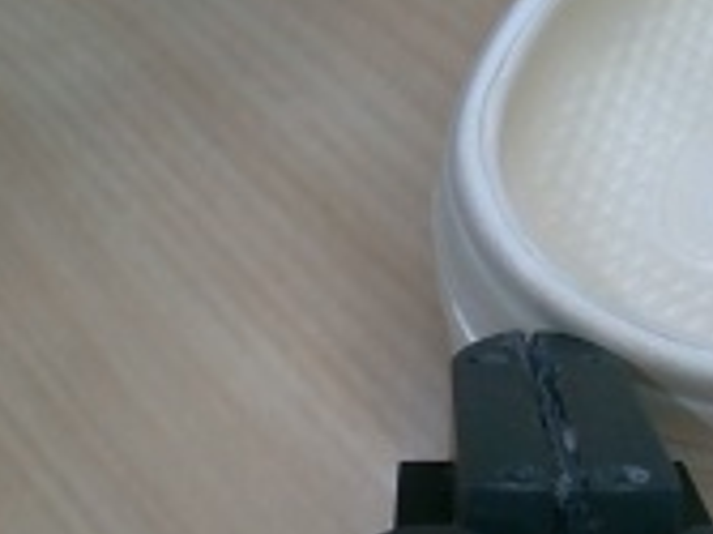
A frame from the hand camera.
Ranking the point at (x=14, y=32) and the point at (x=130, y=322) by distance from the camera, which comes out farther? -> The point at (x=14, y=32).
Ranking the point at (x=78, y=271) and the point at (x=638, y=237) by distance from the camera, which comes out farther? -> The point at (x=78, y=271).
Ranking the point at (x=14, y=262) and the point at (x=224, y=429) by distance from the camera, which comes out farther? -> The point at (x=14, y=262).
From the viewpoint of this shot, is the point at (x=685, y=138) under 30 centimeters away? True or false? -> True.
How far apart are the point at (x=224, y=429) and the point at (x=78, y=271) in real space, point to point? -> 4.9 centimeters.
